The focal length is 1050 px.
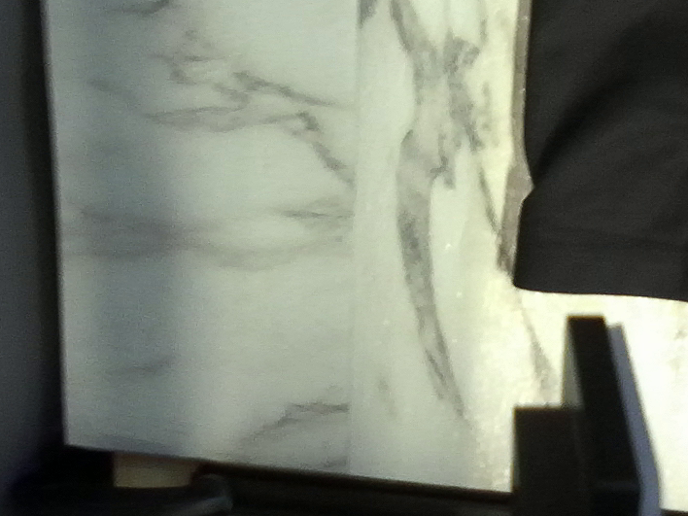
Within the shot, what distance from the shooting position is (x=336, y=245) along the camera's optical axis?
537 mm

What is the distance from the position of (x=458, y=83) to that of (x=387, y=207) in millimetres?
70

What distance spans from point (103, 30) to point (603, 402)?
469 millimetres

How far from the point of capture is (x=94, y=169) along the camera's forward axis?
56.0 cm

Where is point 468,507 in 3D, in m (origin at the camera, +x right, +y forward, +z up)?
(0.065, 0.539, -0.131)

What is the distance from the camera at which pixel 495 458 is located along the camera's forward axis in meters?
0.538

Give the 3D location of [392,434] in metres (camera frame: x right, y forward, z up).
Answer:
(0.026, 0.549, -0.093)

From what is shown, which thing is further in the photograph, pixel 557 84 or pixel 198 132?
pixel 198 132

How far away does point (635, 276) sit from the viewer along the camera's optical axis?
0.489 metres

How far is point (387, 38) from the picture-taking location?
512mm

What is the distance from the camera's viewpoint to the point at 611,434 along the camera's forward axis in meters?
0.111

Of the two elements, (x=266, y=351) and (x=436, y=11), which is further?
(x=266, y=351)

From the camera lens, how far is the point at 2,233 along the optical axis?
0.551 meters

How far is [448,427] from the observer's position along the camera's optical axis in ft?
1.776

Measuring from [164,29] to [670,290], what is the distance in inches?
10.81

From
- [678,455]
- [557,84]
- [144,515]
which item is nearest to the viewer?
[557,84]

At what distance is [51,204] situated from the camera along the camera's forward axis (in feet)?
1.878

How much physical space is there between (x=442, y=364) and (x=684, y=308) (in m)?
0.125

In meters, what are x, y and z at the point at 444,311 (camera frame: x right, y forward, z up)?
(0.051, 0.531, -0.027)

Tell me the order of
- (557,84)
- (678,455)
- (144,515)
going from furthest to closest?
(144,515) > (678,455) > (557,84)

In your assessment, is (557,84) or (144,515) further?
(144,515)

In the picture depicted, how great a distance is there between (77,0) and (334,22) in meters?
0.127

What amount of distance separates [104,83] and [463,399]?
238mm
